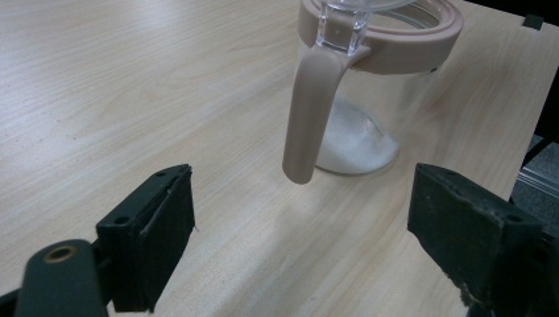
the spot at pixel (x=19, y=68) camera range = 24cm.
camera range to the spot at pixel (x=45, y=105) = 21cm.
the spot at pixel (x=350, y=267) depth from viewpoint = 15cm.
